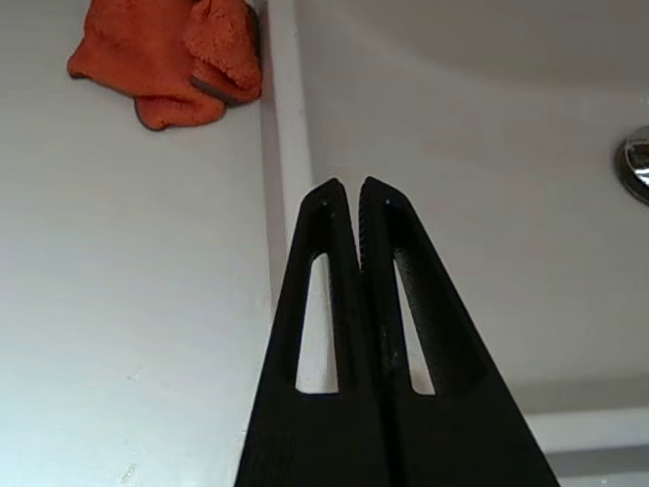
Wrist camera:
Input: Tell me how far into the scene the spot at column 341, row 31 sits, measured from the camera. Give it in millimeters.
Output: 449 millimeters
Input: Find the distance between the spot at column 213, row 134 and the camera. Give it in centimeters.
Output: 39.0 centimeters
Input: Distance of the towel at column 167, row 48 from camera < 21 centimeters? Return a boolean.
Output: false
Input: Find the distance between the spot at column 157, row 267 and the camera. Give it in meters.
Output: 0.344 meters
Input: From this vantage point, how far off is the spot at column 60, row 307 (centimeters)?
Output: 32.6 centimeters
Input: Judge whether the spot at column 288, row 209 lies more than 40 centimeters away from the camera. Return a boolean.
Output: false
